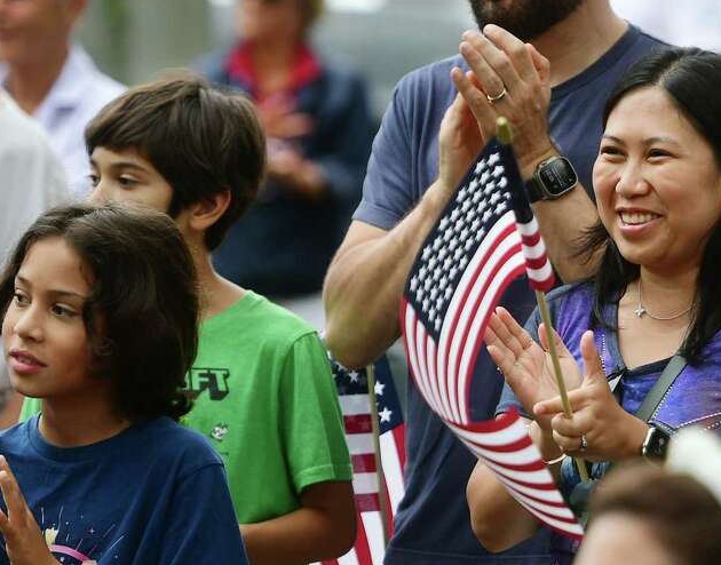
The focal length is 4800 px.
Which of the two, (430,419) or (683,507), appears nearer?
(683,507)

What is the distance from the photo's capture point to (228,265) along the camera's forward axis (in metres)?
16.1

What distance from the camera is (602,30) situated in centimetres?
951

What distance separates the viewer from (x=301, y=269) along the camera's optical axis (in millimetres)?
16199

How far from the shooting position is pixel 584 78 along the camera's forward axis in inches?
371

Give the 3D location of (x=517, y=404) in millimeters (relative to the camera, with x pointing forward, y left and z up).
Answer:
(8619, -283, -219)

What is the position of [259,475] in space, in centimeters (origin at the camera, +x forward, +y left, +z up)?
(929, 20, -37)

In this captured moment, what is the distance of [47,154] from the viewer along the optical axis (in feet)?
38.2

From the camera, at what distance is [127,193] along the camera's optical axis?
9658 mm

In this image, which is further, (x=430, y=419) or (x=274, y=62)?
(x=274, y=62)

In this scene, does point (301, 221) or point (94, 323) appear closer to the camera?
point (94, 323)

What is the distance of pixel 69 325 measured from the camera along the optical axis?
836 cm

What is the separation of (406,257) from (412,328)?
1.00 ft

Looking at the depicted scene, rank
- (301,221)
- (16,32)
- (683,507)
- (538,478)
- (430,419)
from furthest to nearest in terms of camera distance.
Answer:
(301,221), (16,32), (430,419), (538,478), (683,507)

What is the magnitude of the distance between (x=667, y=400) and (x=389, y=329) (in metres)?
1.36

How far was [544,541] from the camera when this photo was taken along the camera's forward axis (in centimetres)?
950

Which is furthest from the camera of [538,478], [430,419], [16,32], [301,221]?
[301,221]

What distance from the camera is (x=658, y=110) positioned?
8.34 m

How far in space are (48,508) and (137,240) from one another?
1.71ft

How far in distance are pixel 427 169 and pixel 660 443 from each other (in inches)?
74.9

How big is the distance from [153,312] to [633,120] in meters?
0.91

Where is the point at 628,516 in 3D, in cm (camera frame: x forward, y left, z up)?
(601, -34, -29)

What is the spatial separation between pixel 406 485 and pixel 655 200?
5.46 ft
